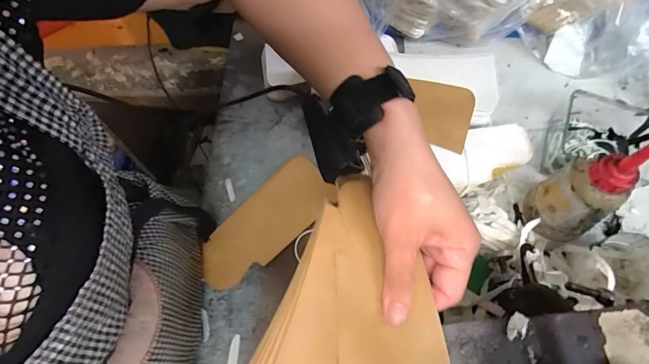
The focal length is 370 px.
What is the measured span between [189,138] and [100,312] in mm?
911

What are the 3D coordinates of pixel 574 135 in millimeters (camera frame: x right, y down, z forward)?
(307, -57, 449)

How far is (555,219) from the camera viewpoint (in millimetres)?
376

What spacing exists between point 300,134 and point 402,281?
0.277 m

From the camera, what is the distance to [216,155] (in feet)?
1.512

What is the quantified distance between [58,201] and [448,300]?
23.1cm

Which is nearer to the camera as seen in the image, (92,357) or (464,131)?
(92,357)

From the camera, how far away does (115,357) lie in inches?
10.04

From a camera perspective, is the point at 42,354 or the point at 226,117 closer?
the point at 42,354

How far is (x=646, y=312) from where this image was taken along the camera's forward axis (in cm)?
25.0

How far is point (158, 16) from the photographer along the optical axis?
2.186 ft

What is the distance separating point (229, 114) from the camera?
1.594ft

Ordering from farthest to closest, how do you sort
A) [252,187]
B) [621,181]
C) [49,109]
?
[252,187]
[621,181]
[49,109]

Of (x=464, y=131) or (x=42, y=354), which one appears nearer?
(x=42, y=354)

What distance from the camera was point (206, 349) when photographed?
370 millimetres

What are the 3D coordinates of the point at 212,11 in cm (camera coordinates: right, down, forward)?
(-19.6, -29.9, 64.0)

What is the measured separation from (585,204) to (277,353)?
1.009ft

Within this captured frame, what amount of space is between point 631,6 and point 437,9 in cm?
24.6

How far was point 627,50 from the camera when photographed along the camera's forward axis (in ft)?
1.511

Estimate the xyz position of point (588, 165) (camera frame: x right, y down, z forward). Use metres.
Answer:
(0.243, -0.015, 0.337)

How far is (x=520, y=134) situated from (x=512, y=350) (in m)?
0.237

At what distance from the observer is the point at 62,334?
0.172 m

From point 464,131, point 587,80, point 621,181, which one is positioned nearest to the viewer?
point 621,181
